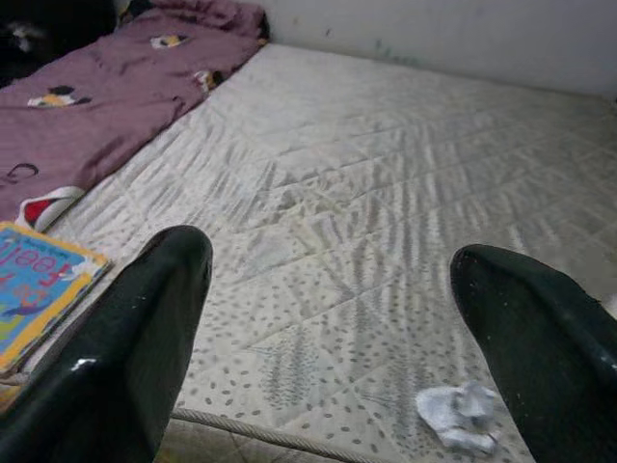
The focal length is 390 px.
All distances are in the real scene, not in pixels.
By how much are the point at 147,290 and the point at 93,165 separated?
28.20 inches

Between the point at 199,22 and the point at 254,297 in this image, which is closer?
the point at 254,297

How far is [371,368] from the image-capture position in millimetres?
460

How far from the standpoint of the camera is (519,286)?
0.075 metres

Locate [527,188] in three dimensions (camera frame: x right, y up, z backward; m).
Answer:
(0.456, 0.093, -0.824)

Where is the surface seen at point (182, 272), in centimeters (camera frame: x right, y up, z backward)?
(-2.6, -0.8, -8.1)

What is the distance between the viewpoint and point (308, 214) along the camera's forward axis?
672mm

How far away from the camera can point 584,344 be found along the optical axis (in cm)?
6.0

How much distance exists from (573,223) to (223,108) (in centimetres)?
79.1

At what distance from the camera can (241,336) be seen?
0.477 meters

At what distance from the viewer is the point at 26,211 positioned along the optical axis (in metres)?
0.571

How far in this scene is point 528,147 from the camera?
0.977 m

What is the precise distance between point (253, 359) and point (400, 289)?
23.0 centimetres

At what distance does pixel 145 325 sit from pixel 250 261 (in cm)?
51.5

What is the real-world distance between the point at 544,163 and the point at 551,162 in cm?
2.6

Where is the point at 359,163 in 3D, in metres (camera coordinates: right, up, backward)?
(0.099, 0.143, -0.817)

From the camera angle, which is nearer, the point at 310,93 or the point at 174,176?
the point at 174,176

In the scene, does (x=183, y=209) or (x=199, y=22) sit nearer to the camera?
(x=183, y=209)

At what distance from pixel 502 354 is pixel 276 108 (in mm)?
963

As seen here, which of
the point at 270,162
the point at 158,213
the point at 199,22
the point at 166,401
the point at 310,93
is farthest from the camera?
the point at 199,22

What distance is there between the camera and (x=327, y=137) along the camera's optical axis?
889 millimetres

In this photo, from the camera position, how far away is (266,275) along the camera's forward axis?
55.6 cm

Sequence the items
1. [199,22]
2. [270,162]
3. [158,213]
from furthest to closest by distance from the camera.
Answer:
[199,22] → [270,162] → [158,213]
